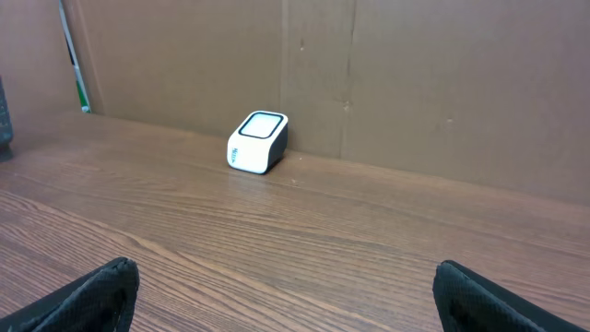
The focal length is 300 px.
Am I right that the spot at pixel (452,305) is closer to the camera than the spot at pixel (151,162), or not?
Yes
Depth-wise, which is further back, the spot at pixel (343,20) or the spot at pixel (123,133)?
The spot at pixel (123,133)
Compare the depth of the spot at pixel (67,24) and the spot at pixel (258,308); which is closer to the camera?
The spot at pixel (258,308)
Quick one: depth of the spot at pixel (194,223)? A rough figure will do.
423 mm
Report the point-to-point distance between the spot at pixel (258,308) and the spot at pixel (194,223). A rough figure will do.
173 mm
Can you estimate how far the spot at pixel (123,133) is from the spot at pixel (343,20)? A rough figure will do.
597 mm
